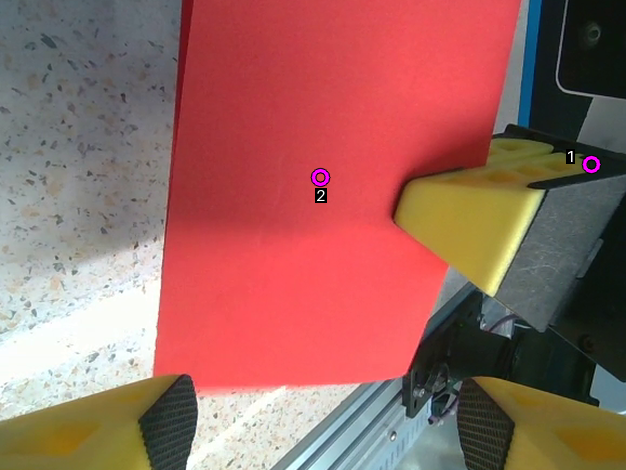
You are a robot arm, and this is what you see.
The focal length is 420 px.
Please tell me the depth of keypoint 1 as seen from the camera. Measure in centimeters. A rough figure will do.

13 cm

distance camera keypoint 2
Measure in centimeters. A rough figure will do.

12 cm

